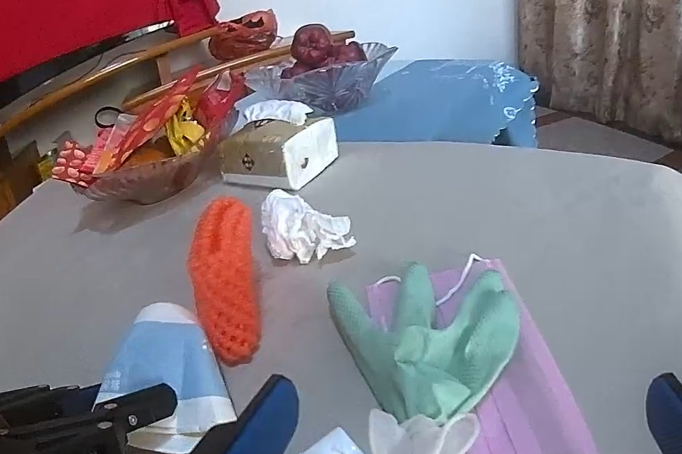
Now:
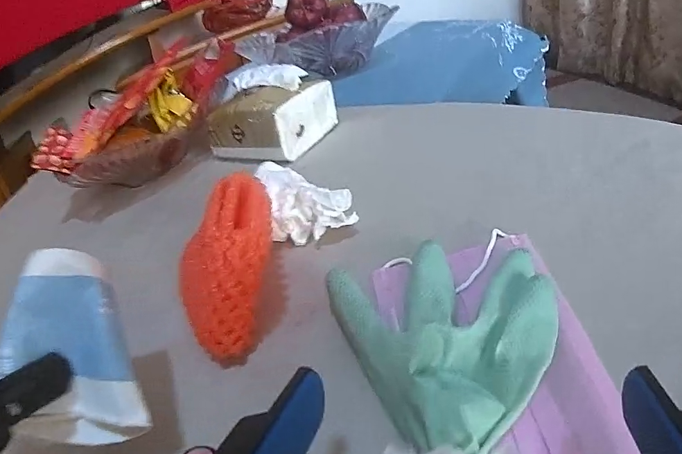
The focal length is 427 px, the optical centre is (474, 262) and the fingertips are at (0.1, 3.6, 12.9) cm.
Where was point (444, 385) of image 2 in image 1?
[422, 372]
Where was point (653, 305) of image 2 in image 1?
[606, 318]
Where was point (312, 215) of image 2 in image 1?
[316, 238]
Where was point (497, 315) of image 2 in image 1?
[469, 321]
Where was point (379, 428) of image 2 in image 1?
[367, 409]
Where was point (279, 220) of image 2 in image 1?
[287, 240]
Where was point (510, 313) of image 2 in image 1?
[479, 320]
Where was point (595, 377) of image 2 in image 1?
[547, 372]
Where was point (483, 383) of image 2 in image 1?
[454, 374]
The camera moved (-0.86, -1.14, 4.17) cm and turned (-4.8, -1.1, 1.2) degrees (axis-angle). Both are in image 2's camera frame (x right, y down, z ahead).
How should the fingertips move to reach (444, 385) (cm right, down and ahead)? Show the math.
In image 1: (422, 372)
Lens distortion: small
Corrected for the turn = (422, 372) rotated by (4.8, 1.1, -1.2) degrees = (433, 335)
Shift in y = 335 - 385 = -50 px
Pixels from centre = 335 - 262 = 73 px
Depth = (focal length * move down - pixels from centre * move ahead) / shift = (427 * (-1.14) - 73 * 4.17) / (-50) = (-486.78 - 304.41) / (-50) = -791.19 / (-50) = 15.8 cm
Right of the camera = (x - centre x) * depth / focal length = (444 - 474) * 15.8 / 427 = -1.1 cm
Down from the camera = (y - centre y) * depth / focal length = (385 - 262) * 15.8 / 427 = 4.6 cm
From the fingertips = (right, down, depth) - fingertips = (-1.1, 4.6, 15.8) - (0.1, 3.6, 12.9) = (-1.2, 1.0, 2.9) cm
Is that point where the fingertips would close? no
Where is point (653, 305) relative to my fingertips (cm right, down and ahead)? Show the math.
In image 1: (606, 318)
Lens distortion: too large to triangulate
Depth: about 20.5 cm
Right of the camera: about 9.3 cm
Down from the camera: about 2.2 cm
From the fingertips = (right, down, depth) - fingertips = (9.3, 2.2, 20.5) - (0.1, 3.6, 12.9) = (9.2, -1.4, 7.6) cm
Is that point where the fingertips would close? no
